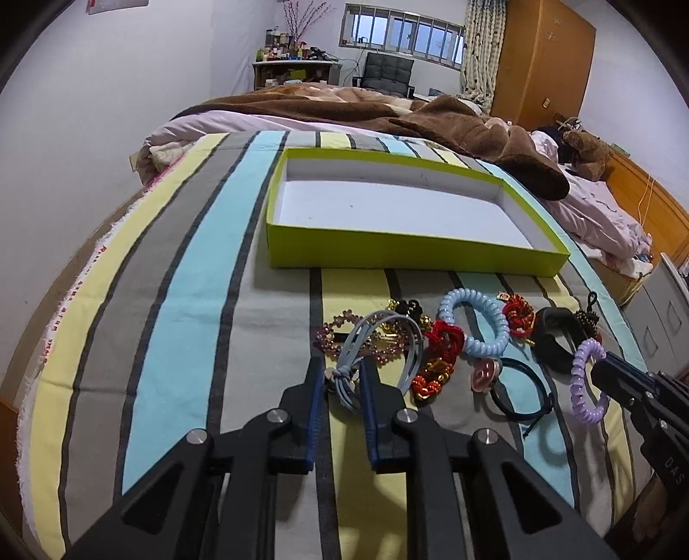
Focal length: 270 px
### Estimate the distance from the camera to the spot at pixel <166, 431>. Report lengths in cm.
9.5

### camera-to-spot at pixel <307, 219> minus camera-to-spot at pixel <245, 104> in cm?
-33.9

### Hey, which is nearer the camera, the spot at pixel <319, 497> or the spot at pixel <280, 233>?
spot at pixel <319, 497>

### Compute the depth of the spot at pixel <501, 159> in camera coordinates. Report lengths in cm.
48.4

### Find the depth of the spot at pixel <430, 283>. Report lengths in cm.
18.0

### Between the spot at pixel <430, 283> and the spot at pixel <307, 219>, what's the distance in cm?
11.0

